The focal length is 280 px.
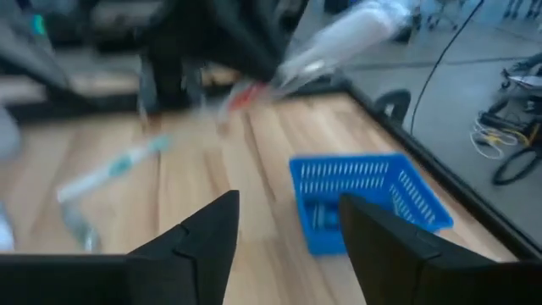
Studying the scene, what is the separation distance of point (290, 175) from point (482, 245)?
0.806 feet

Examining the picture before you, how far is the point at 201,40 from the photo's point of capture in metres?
0.19

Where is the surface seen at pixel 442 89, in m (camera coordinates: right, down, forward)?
(1.701, -0.636, 2.668)

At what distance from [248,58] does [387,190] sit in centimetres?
27.8

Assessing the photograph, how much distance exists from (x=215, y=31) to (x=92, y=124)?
1.306ft

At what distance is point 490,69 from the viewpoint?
3.12 m

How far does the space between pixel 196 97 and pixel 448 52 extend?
163.63 inches

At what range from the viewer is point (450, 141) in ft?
6.52

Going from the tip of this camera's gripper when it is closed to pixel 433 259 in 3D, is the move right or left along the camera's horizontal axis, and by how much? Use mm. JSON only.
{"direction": "right", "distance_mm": 24}

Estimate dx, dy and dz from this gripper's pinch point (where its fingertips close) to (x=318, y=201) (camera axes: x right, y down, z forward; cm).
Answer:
(5.3, 4.2, 24.4)

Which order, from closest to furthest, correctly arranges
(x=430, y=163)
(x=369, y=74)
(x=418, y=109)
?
(x=430, y=163) < (x=418, y=109) < (x=369, y=74)

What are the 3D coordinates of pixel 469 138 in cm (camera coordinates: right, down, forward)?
(149.1, -11.8, 202.2)

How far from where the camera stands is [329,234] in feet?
0.86

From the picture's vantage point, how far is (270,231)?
32.1cm

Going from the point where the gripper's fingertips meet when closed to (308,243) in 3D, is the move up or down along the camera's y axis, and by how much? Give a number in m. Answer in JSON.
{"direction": "down", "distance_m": 0.075}

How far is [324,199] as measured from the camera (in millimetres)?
356

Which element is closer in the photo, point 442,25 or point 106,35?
point 106,35

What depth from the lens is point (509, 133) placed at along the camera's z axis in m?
2.03

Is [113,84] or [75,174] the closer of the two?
[75,174]

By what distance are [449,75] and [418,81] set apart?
0.42 m

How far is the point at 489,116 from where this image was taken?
7.163ft

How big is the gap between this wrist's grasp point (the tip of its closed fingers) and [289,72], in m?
0.09

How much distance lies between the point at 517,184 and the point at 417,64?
2.00m

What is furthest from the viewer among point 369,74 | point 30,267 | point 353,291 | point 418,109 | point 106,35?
point 369,74

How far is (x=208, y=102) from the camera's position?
20.54 inches

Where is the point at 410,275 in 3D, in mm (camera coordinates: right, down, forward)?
(32, 28, 62)

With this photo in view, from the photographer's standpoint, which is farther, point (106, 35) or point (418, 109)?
point (418, 109)
